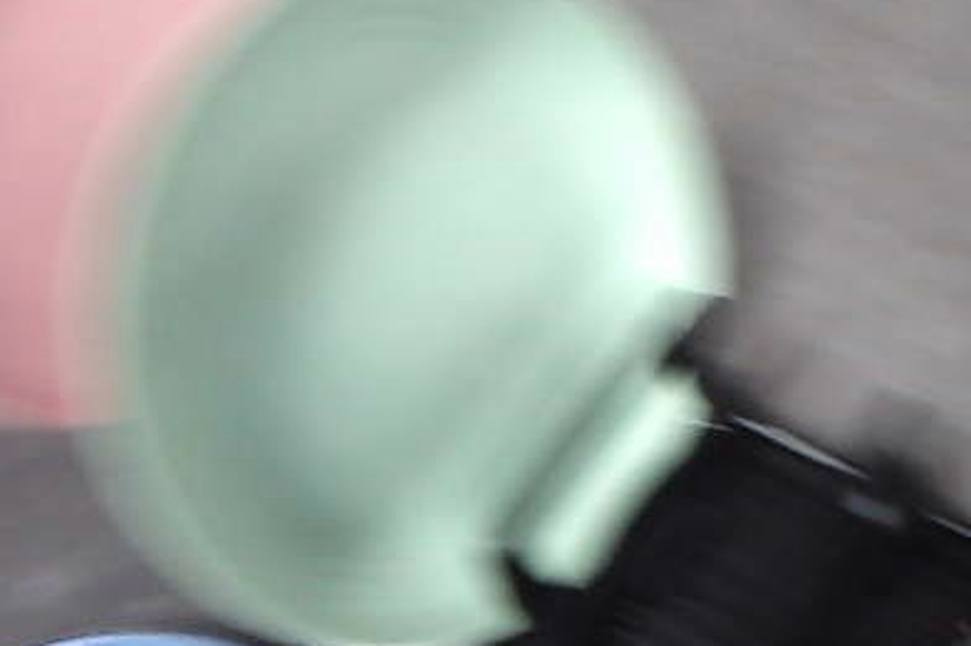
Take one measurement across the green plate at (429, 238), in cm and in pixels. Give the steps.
True size ≈ 15.4 cm
Edges: (128, 247), (672, 341)
Size in the image = √((672 - 128)² + (341 - 247)²) = 552 px
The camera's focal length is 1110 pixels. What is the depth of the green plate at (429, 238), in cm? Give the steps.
Distance = focal length × true size / size in the image = 1110 × 15.4 / 552 = 31.0 cm
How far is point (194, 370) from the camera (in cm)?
29.2
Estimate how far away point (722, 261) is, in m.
0.433
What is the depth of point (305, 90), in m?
0.296
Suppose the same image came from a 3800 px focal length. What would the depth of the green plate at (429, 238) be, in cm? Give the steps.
Distance = focal length × true size / size in the image = 3800 × 15.4 / 552 = 106.0 cm
